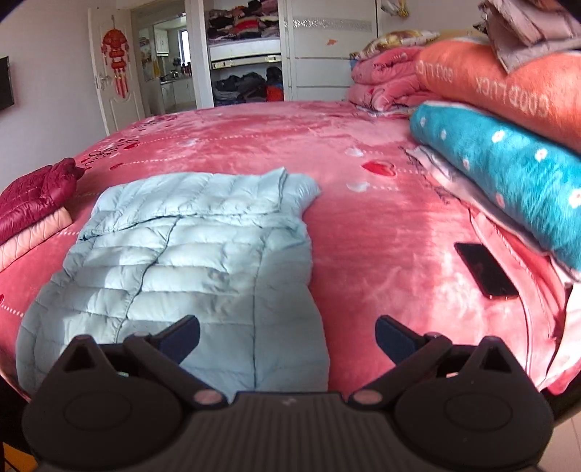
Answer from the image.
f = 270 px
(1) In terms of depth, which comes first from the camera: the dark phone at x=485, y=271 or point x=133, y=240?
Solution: Pretty sure it's the dark phone at x=485, y=271.
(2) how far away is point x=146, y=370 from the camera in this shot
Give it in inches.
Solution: Approximately 2.6 in.
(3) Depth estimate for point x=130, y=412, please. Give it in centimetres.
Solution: It's 4.4 cm away.
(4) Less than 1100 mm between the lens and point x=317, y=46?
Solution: No
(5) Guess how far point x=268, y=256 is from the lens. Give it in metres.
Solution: 0.334 m.
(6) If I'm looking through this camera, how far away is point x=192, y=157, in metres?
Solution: It's 0.676 m away.
